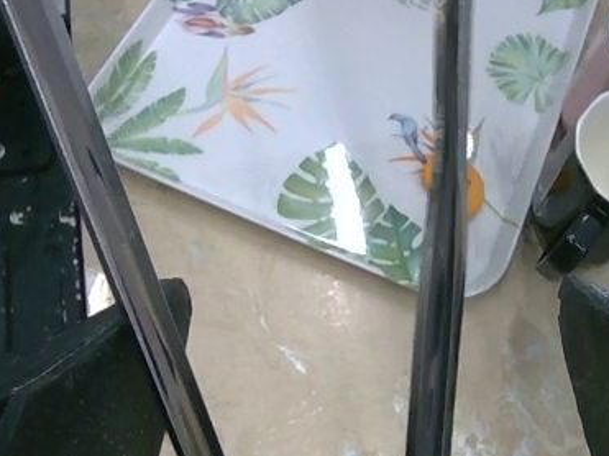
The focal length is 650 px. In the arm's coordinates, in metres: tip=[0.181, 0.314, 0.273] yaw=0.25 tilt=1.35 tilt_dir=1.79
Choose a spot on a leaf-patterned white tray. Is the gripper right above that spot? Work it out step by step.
Leaf-patterned white tray: pixel (265, 89)
Going straight down, the gripper lands at: (323, 444)
Gap right in the picture ≈ -0.052 m
Gap up in the picture ≈ 0.239 m
Picture right, in the arm's axes = (cos(yaw), sin(yaw)) = (cos(0.25), sin(0.25)) = (0.969, 0.247)
Picture up, in the arm's axes = (-sin(yaw), cos(yaw)) = (-0.247, 0.969)
Move = gap right × picture right + gap up × picture up = -0.052 × (0.969, 0.247) + 0.239 × (-0.247, 0.969) = (-0.109, 0.219) m
Target = tip + move = (0.181, 0.314) + (-0.109, 0.219) = (0.072, 0.533) m
Distance to move = √((-0.109)² + 0.219²) = 0.245 m
Lined up (within 0.02 m)? 0.245 ≥ 0.02, so no
